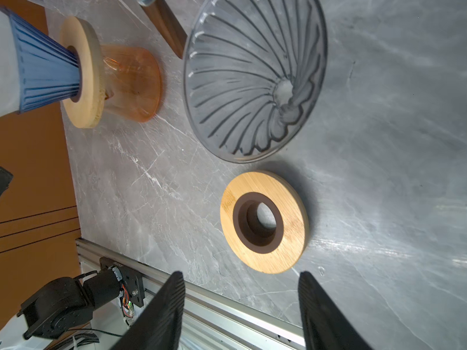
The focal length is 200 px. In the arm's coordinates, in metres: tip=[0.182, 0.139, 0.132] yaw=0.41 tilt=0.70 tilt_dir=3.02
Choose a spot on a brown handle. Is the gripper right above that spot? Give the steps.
Brown handle: at (160, 15)
Spot straight below the gripper: (308, 215)
Error right in the picture ~ -0.124 m
Error up in the picture ~ 0.169 m
Picture right, in the arm's axes = (cos(yaw), sin(yaw)) = (cos(0.41), sin(0.41)) = (0.917, 0.399)
Picture up, in the arm's axes = (-sin(yaw), cos(yaw)) = (-0.399, 0.917)
Move = error right * picture right + error up * picture up = -0.124 * (0.917, 0.399) + 0.169 * (-0.399, 0.917) = (-0.181, 0.105) m
New position = tip + move = (0.182, 0.139) + (-0.181, 0.105) = (0.001, 0.244) m
Distance to move = sqrt((-0.181)**2 + 0.105**2) = 0.209 m
Lined up (within 0.02 m)? 0.209 >= 0.02, so no
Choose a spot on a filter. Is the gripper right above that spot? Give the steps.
Filter: at (47, 64)
Spot straight below the gripper: (308, 215)
Error right in the picture ~ -0.233 m
Error up in the picture ~ 0.134 m
Picture right, in the arm's axes = (cos(yaw), sin(yaw)) = (cos(0.41), sin(0.41)) = (0.917, 0.399)
Picture up, in the arm's axes = (-sin(yaw), cos(yaw)) = (-0.399, 0.917)
Move = error right * picture right + error up * picture up = -0.233 * (0.917, 0.399) + 0.134 * (-0.399, 0.917) = (-0.267, 0.030) m
New position = tip + move = (0.182, 0.139) + (-0.267, 0.030) = (-0.085, 0.169) m
Distance to move = sqrt((-0.267)**2 + 0.030**2) = 0.269 m
Lined up (within 0.02 m)? 0.269 >= 0.02, so no
